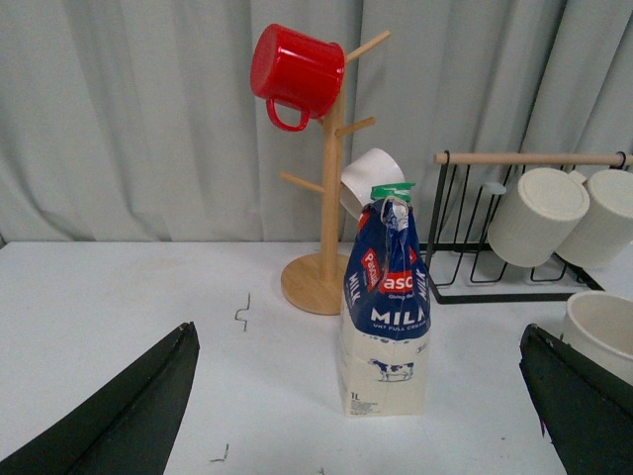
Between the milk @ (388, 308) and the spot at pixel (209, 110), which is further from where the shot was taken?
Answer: The spot at pixel (209, 110)
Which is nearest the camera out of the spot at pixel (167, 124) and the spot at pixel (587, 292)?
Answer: The spot at pixel (587, 292)
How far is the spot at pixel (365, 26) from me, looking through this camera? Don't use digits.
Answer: Seventeen inches
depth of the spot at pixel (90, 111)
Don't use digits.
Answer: Nineteen inches
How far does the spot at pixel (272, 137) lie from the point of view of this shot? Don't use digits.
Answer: Twenty inches
